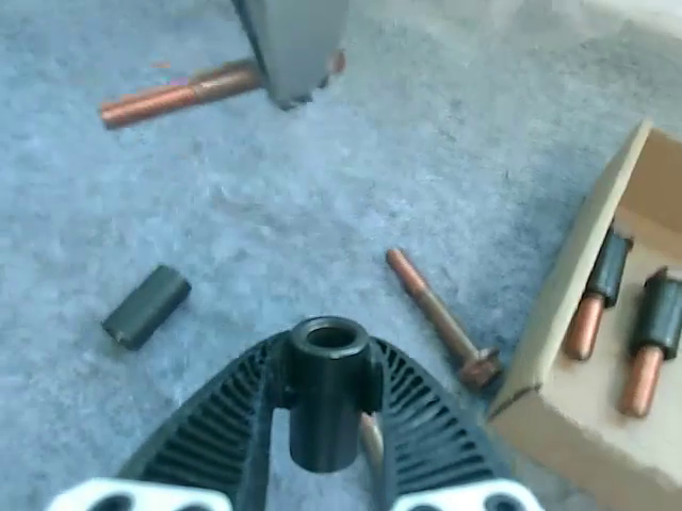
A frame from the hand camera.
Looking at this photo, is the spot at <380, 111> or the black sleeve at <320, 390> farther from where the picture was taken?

The spot at <380, 111>.

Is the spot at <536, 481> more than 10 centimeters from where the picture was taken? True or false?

True.

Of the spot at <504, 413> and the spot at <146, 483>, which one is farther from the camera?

The spot at <504, 413>.

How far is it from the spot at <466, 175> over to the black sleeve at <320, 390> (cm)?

About 19.5 centimeters.

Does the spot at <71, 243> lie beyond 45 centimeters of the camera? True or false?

False.

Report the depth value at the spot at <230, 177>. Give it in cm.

About 25.5 centimeters.

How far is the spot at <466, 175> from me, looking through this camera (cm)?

About 27.4 centimeters.

